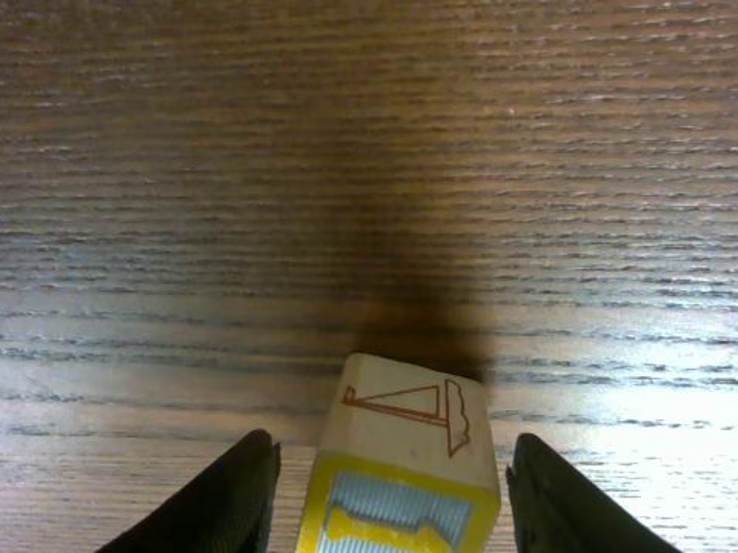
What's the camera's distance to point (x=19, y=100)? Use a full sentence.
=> The distance from the camera to point (x=19, y=100) is 3.7 in.
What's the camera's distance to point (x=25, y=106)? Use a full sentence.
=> The distance from the camera to point (x=25, y=106) is 3.7 in.
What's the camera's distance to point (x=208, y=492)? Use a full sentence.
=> The distance from the camera to point (x=208, y=492) is 2.7 in.
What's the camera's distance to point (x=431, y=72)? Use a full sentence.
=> The distance from the camera to point (x=431, y=72) is 3.3 in.
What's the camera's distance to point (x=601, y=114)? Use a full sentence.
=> The distance from the camera to point (x=601, y=114) is 3.3 in.
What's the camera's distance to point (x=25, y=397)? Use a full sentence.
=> The distance from the camera to point (x=25, y=397) is 4.7 in.
